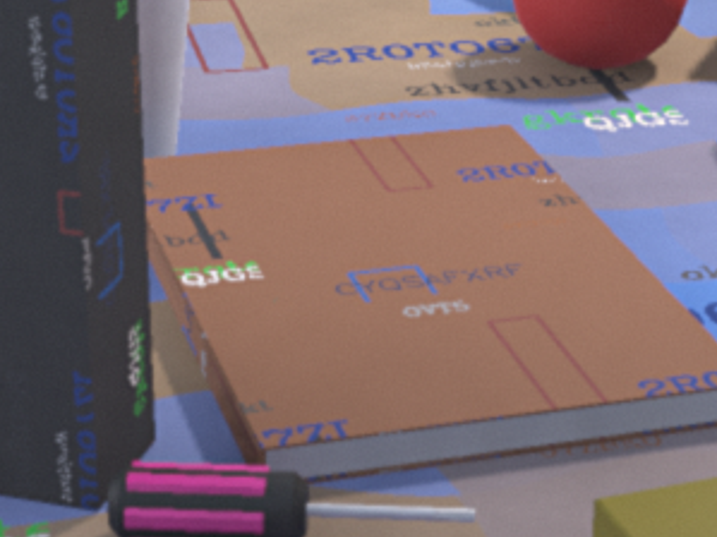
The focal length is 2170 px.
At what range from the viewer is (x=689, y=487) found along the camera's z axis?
0.517 m

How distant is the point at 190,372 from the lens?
2.063 ft

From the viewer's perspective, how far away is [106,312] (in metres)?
0.545

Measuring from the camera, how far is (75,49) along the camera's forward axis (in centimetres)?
50.7

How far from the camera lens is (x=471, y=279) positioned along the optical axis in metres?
0.658

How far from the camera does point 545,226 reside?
0.695 metres

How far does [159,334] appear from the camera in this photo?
0.651 m

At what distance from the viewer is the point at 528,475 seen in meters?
0.575
